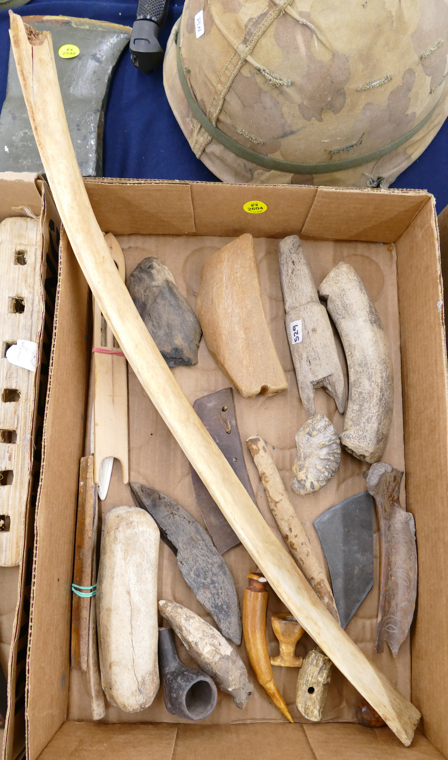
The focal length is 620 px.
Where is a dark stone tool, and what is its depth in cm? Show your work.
Pixel: (234, 456)
Edges: (220, 390), (220, 553)
Size in the image = 553 - 390 = 163 px
True size ≈ 11.8 cm
Depth = focal length * true size / size in the image = 620 * 11.8 / 163 = 44.9 cm
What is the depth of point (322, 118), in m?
0.436
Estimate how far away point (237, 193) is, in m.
0.436
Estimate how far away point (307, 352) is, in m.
0.447
